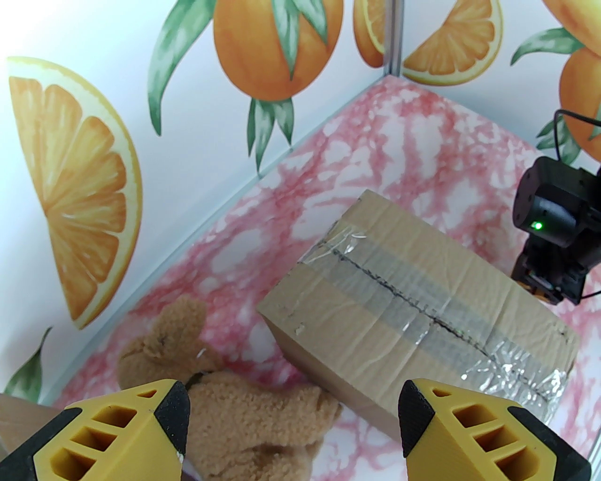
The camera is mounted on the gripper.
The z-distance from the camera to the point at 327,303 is 20.3 cm.
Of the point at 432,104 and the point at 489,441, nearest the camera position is the point at 489,441.
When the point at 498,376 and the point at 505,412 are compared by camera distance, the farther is the point at 498,376.
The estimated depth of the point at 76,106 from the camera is 23.0 cm.
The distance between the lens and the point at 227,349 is 36.0 cm.
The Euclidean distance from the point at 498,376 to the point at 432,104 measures 56.7 cm.
